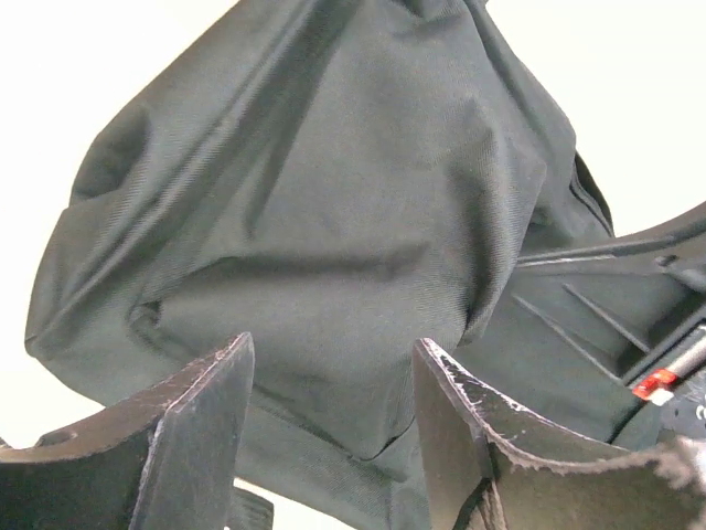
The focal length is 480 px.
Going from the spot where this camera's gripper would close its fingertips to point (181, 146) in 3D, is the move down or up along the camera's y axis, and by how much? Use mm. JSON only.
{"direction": "up", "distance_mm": 73}

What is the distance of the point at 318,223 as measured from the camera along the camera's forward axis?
0.24m

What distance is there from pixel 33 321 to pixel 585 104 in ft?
1.45

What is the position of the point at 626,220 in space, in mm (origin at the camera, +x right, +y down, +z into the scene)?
(261, -43, 450)

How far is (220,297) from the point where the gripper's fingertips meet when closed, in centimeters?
7.9

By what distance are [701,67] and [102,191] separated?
1.930 feet

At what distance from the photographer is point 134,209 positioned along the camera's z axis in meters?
0.19

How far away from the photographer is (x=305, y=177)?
23.3 centimetres

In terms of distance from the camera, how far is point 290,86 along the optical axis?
0.22m

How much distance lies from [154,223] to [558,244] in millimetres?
295

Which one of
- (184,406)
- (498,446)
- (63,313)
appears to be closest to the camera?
(498,446)

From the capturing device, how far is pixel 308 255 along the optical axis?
23.4cm

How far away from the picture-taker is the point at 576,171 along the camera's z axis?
0.37 meters

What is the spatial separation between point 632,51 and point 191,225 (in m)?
0.45

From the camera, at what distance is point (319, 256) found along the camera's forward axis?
234mm

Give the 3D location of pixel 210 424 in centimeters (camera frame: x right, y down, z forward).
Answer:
(-3.1, 3.5, 10.4)

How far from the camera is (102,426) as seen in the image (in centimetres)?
7.8

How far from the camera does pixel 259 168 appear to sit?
229mm

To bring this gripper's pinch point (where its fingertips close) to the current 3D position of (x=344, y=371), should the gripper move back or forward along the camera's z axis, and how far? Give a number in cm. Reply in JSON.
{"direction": "forward", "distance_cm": 7.2}

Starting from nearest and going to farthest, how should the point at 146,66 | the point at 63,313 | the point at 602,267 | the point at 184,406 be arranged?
the point at 184,406 → the point at 63,313 → the point at 602,267 → the point at 146,66

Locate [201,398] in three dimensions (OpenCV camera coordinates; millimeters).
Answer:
(-31, 27, 98)

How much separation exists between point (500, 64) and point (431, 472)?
0.22 meters

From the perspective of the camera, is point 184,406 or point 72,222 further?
point 72,222

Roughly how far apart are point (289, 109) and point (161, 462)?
182 mm

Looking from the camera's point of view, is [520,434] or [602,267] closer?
[520,434]

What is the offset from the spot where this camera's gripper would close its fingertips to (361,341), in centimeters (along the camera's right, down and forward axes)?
(1.0, 1.0, 7.0)

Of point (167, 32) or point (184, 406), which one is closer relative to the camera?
point (184, 406)
